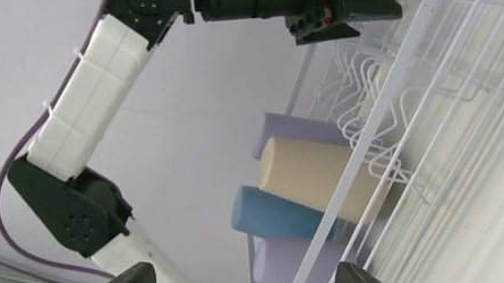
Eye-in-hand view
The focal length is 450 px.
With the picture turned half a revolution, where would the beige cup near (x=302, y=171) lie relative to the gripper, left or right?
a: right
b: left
b
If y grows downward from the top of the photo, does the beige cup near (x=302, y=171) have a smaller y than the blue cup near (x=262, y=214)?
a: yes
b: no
a
